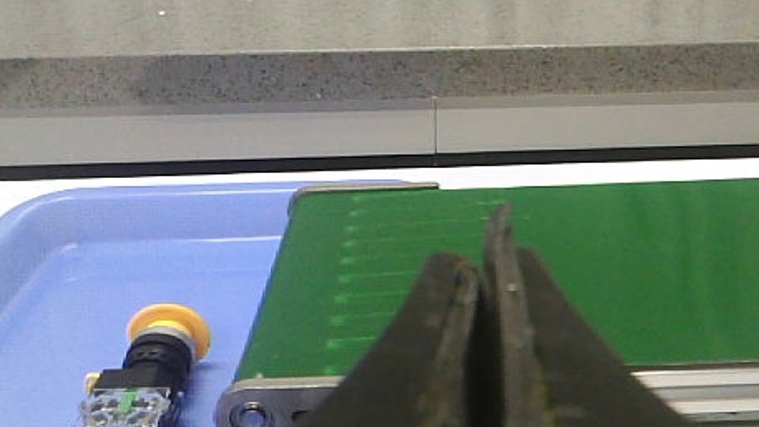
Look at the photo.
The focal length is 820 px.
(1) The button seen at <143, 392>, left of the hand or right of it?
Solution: left
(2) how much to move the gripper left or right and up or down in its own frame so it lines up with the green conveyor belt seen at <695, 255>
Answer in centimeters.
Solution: right by 10.0, then down by 11.4
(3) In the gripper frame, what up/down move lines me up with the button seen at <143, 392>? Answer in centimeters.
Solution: down by 15.2
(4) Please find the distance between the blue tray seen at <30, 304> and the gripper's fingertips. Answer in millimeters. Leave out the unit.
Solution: 416
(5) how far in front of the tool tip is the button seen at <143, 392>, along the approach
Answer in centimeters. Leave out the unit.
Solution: 18.3
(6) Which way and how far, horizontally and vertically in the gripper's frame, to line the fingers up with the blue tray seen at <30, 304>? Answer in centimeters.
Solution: left by 23.8, then down by 17.8
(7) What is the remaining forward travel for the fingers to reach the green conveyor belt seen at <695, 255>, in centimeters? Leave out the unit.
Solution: 22.5
